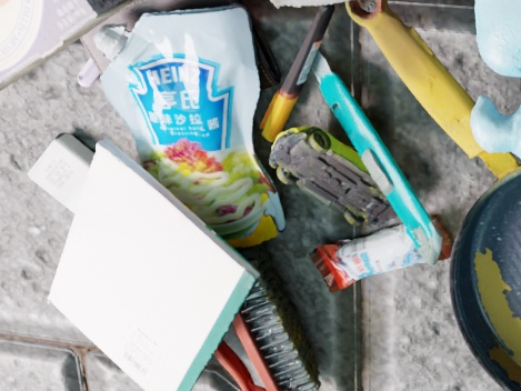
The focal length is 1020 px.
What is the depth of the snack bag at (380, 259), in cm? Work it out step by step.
Opposite edges: (318, 271), (450, 233)
True span parallel to the image plane ≈ 10.1 cm
Span in pixels = √((450 - 318)² + (271 - 233)²) = 137 px
Distance from the camera = focal length × true span / span in pixels = 1020 × 10.1 / 137 = 75.2 cm
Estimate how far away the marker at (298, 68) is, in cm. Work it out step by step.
Opposite edges: (325, 5), (267, 140)
True span parallel to the image plane ≈ 10.1 cm
Span in pixels = √((325 - 267)² + (140 - 5)²) = 147 px
Distance from the camera = focal length × true span / span in pixels = 1020 × 10.1 / 147 = 70.1 cm
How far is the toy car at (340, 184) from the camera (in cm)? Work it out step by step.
Opposite edges: (271, 143), (397, 220)
True span parallel to the image plane ≈ 10.4 cm
Span in pixels = √((397 - 271)² + (220 - 143)²) = 148 px
Distance from the camera = focal length × true span / span in pixels = 1020 × 10.4 / 148 = 71.7 cm
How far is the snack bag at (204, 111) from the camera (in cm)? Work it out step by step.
Opposite edges: (193, 9), (235, 247)
True span parallel to the image plane ≈ 17.0 cm
Span in pixels = √((235 - 193)² + (247 - 9)²) = 242 px
Distance from the camera = focal length × true span / span in pixels = 1020 × 17.0 / 242 = 71.7 cm
